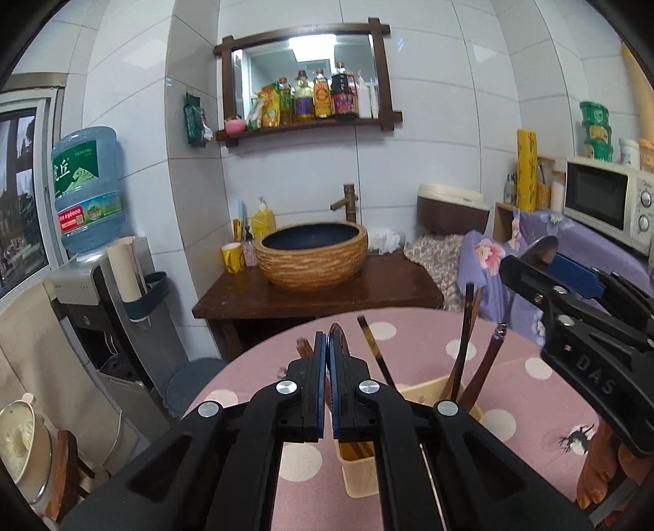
- What's the camera depth reading for pixel column 325, row 211?
1) 33.6 cm 2) 59.8 cm 3) 106.2 cm
- 3) 106.2 cm
- Tell me the distance from the viewpoint to pixel column 351, row 326.
1) 9.7 cm 2) 59.2 cm 3) 32.4 cm 4) 17.7 cm
- 2) 59.2 cm
- How much distance separates the camera from pixel column 296, row 214?
1) 25.6 cm 2) 106.7 cm 3) 52.3 cm
- 2) 106.7 cm
